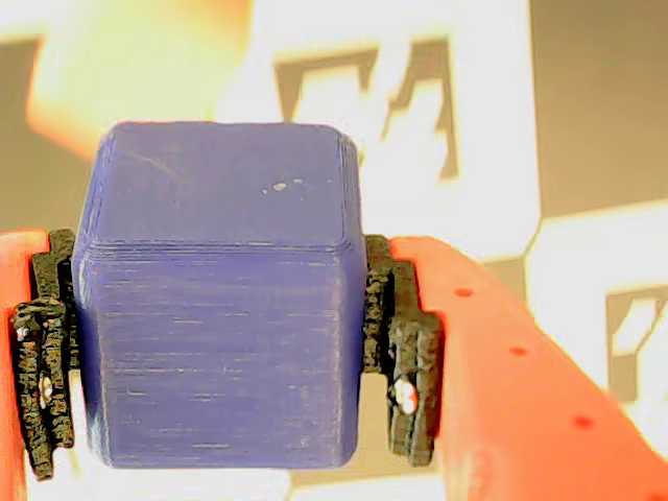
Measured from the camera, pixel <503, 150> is 16 centimetres away.
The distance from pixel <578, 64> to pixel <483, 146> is 3 centimetres.
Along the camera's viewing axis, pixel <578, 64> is 16 centimetres out.
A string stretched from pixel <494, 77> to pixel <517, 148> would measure 2 centimetres.
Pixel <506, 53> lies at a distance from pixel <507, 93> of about 1 centimetre.
